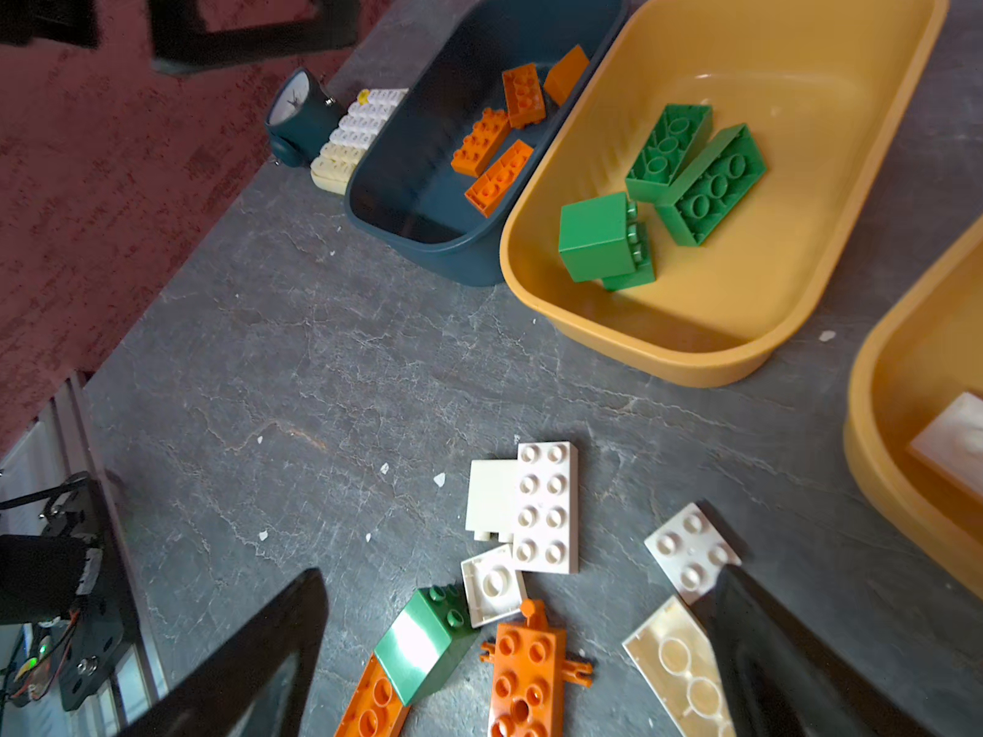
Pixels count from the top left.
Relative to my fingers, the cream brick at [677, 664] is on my right.
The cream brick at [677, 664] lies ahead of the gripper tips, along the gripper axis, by 1.7 in.
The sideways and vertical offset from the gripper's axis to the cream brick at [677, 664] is 2.8 in to the right and 4.0 in down.
